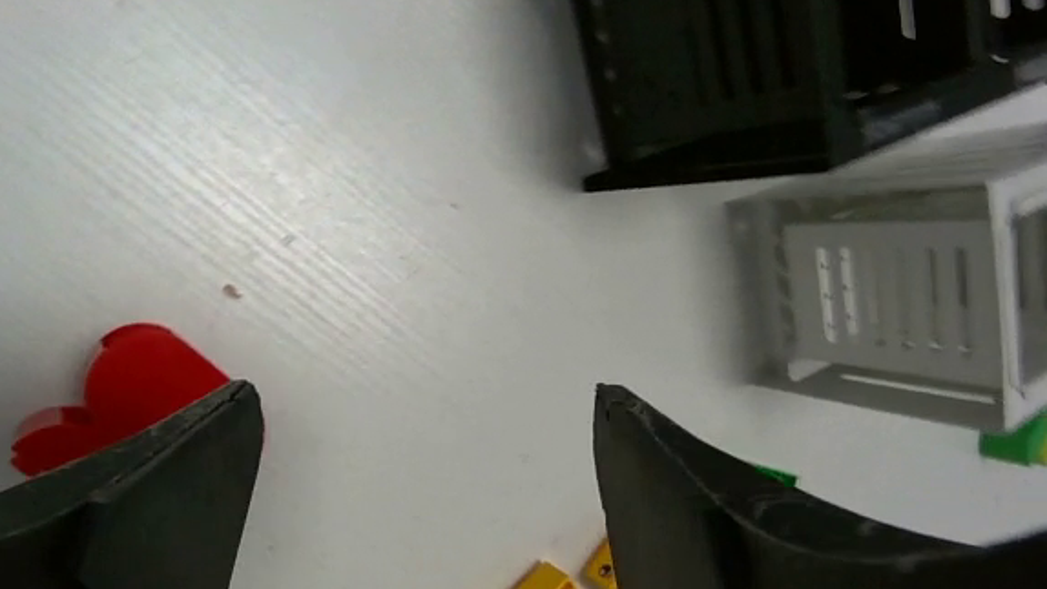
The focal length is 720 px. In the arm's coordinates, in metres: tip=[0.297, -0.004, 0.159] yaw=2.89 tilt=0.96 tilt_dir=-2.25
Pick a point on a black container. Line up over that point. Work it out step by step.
Black container: at (830, 19)
Going straight down, the gripper lands at: (245, 347)
Gap right in the picture ~ 0.146 m
Gap up in the picture ~ 0.107 m
Picture right, in the arm's axes = (cos(yaw), sin(yaw)) = (cos(2.89), sin(2.89)) = (-0.969, 0.249)
Picture up, in the arm's axes = (-sin(yaw), cos(yaw)) = (-0.249, -0.969)
Move = gap right * picture right + gap up * picture up = 0.146 * (-0.969, 0.249) + 0.107 * (-0.249, -0.969) = (-0.168, -0.067) m
Goal = tip + move = (0.297, -0.004) + (-0.168, -0.067) = (0.129, -0.071) m
Distance to move = sqrt((-0.168)**2 + (-0.067)**2) = 0.181 m
Lined up before moving (within 0.02 m)? 0.181 >= 0.02, so no
